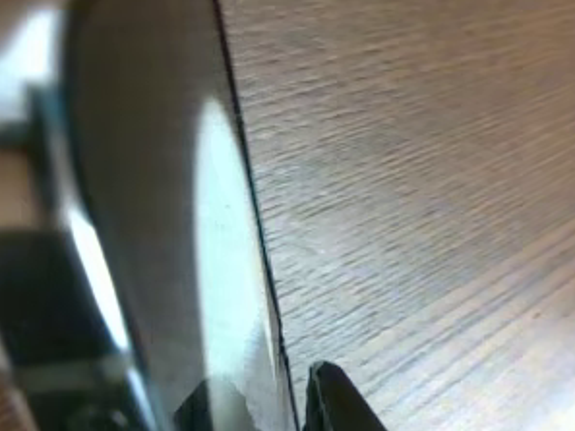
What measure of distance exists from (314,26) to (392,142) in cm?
3.9

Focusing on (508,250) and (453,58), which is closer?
(453,58)

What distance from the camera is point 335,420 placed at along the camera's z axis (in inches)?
2.99

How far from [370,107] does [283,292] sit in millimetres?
46

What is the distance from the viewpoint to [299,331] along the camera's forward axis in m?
0.146

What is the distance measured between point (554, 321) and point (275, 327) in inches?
6.26

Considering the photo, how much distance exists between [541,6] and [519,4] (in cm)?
1.2

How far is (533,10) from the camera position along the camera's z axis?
0.583 feet

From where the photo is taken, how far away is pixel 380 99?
143 millimetres

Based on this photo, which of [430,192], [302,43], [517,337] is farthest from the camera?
[517,337]

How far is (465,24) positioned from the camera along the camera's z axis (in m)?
0.157

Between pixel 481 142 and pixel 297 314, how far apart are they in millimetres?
76

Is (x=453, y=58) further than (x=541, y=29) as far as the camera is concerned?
No

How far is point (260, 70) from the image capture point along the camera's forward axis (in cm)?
11.8

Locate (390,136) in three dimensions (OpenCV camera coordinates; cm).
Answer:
(2.4, -1.9, 14.9)

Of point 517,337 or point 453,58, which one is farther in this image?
point 517,337

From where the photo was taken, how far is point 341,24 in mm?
128

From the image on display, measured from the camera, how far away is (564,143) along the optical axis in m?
0.214

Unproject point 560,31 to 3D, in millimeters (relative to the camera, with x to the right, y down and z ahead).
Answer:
(84, -57, 191)

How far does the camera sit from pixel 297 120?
0.418 feet

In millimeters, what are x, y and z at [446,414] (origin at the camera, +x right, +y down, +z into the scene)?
(51, 64, 209)

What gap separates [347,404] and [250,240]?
0.158ft

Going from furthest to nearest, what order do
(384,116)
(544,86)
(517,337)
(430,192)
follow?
(517,337)
(544,86)
(430,192)
(384,116)
